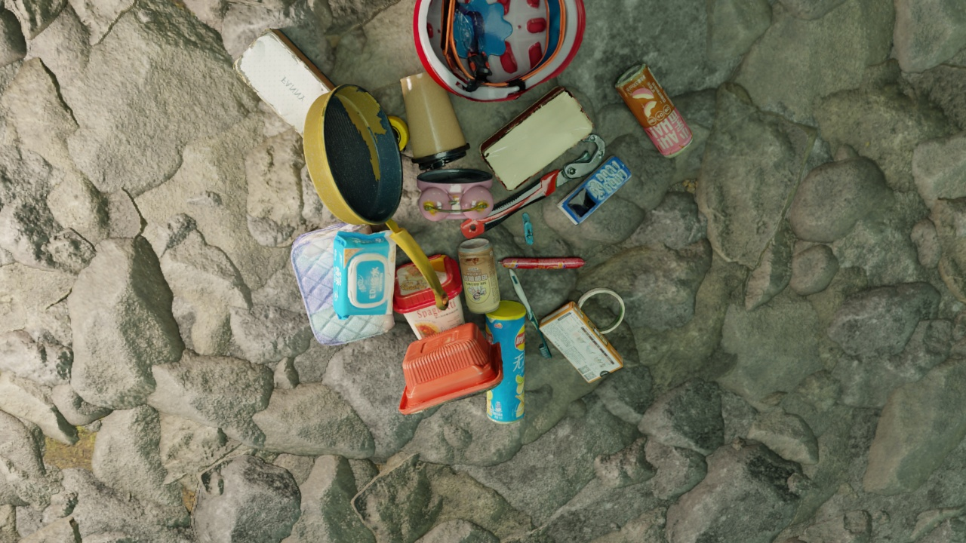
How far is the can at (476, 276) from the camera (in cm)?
115.7
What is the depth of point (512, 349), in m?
1.177
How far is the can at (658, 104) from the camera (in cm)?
108.1
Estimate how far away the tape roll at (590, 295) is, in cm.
122.4
